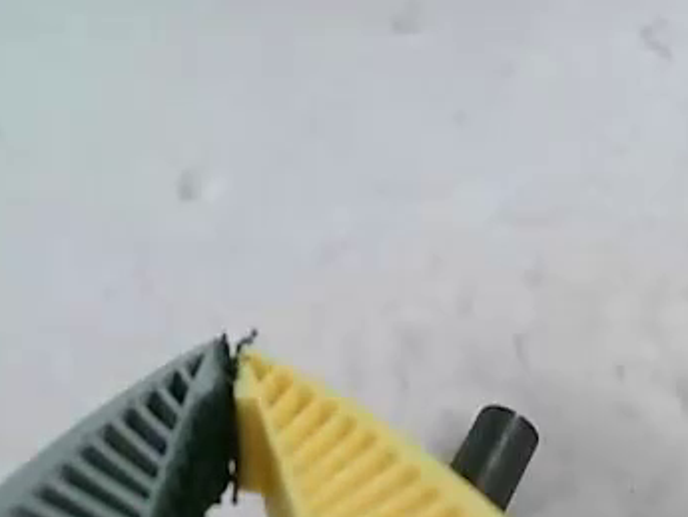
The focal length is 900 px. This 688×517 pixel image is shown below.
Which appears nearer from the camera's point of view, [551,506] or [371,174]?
[551,506]

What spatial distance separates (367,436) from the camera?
0.353 feet

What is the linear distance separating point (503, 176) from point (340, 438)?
24.3 cm

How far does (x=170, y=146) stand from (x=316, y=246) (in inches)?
2.96

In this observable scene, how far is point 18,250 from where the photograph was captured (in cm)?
30.7

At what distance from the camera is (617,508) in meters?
0.258

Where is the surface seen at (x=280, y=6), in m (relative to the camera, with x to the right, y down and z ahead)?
(-0.029, -0.115, 0.403)

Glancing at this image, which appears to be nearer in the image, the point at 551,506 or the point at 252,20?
the point at 551,506

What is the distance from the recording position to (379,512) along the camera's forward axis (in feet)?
0.314

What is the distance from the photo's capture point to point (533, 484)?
0.856 ft

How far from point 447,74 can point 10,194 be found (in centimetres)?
18.2

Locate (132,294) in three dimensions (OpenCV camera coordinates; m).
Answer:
(-0.070, 0.012, 0.297)

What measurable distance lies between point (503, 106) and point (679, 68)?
8.2 centimetres

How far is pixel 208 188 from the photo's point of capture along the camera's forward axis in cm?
32.8

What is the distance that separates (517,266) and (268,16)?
0.170 meters

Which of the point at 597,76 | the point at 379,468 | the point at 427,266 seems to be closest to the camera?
the point at 379,468

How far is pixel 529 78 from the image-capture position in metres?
0.375

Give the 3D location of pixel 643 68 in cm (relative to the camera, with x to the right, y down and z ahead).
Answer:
(12.6, -8.0, 38.3)

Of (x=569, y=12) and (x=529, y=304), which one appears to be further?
(x=569, y=12)

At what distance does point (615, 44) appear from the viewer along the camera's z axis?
39.3cm

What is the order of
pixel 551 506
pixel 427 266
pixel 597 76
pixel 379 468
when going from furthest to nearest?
pixel 597 76 → pixel 427 266 → pixel 551 506 → pixel 379 468

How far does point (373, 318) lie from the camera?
29.4cm

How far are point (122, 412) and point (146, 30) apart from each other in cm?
31.2
